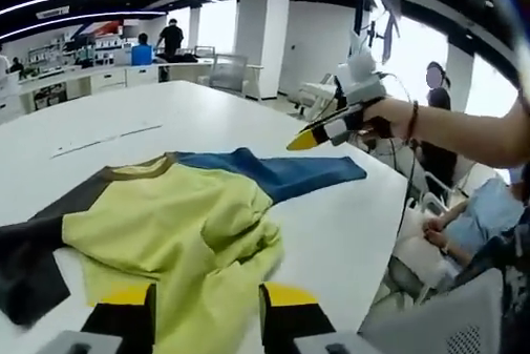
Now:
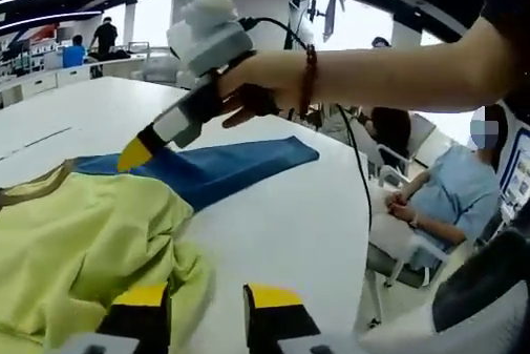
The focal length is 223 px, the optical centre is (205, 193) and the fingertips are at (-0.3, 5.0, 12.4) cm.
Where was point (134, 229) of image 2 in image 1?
[241, 205]
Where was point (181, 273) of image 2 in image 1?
[267, 238]
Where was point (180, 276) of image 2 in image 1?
[266, 240]
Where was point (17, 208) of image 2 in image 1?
[128, 183]
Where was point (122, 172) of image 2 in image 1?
[218, 168]
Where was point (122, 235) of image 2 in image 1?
[232, 209]
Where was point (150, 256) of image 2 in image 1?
[251, 223]
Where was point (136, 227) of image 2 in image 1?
[243, 204]
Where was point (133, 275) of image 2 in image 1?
[237, 235]
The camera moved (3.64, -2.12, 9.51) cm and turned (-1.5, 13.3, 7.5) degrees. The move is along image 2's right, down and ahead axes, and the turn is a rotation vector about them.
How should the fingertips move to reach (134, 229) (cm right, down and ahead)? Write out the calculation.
Same point in image 1: (241, 205)
Lens distortion: too large to triangulate
Depth ≈ 17.1 cm
Right of the camera ≈ -5.7 cm
Down from the camera ≈ 2.9 cm
From the fingertips = (right, down, depth) - fingertips = (-5.7, 2.9, 17.1) - (-0.3, 5.0, 12.4) = (-5.4, -2.1, 4.7) cm
Would closing now pinch that exact spot? no
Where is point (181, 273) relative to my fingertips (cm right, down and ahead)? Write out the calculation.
Same point in image 1: (267, 238)
Lens distortion: small
Without the rotation = (267, 238) rotated by (1.5, -13.3, -7.5) degrees = (218, 226)
Parallax in y = 226 - 273 = -47 px
Pixels from centre = 226 - 193 = 33 px
Depth = (focal length × move down - pixels from centre × move ahead) / parallax = (223 × (-2.12) - 33 × 9.51) / (-47) = (-472.76 - 313.83) / (-47) = -786.59 / (-47) = 16.7 cm
Right of the camera ≈ -1.9 cm
Down from the camera ≈ 6.3 cm
From the fingertips = (right, down, depth) - fingertips = (-1.9, 6.3, 16.7) - (-0.3, 5.0, 12.4) = (-1.6, 1.3, 4.3) cm
Would closing now pinch that exact spot? no
